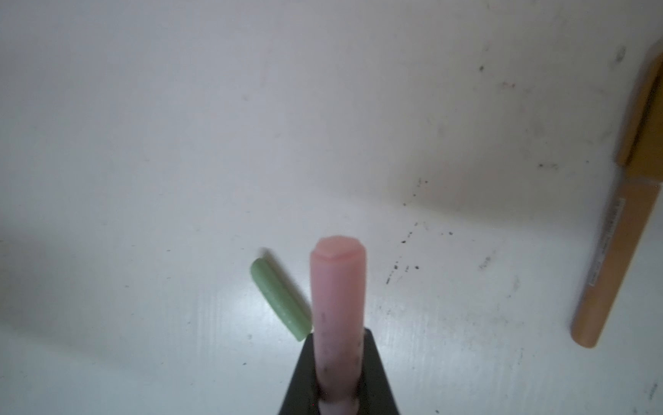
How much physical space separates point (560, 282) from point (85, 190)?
0.35 metres

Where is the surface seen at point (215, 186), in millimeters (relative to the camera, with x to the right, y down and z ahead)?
(-85, -15, 189)

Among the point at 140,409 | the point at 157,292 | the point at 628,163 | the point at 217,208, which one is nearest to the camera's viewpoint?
the point at 628,163

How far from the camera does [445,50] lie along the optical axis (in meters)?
0.14

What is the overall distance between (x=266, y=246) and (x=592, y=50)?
21.0 cm

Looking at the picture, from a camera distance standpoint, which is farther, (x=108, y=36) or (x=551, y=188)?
(x=108, y=36)

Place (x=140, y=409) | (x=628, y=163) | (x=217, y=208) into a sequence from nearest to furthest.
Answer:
(x=628, y=163) < (x=217, y=208) < (x=140, y=409)

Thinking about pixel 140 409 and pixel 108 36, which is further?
pixel 140 409

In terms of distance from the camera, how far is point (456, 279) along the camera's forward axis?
15.2 centimetres

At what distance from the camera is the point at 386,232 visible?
0.16 m

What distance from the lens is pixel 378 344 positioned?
17.0 cm

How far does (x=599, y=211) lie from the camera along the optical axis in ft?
0.42

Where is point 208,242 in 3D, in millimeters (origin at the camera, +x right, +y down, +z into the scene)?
(-93, 24, 197)

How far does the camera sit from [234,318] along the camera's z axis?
19.9cm

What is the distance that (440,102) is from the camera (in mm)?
143

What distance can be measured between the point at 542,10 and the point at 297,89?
0.448 ft

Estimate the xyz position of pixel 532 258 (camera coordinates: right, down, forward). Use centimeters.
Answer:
(11.1, 2.6, 13.9)

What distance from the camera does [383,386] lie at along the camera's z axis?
6.8 centimetres

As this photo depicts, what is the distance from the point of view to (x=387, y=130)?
152mm

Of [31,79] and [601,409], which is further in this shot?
[31,79]

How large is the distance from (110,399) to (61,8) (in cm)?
32.3

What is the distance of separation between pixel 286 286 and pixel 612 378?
19.1 cm

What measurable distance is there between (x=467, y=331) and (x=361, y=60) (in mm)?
165
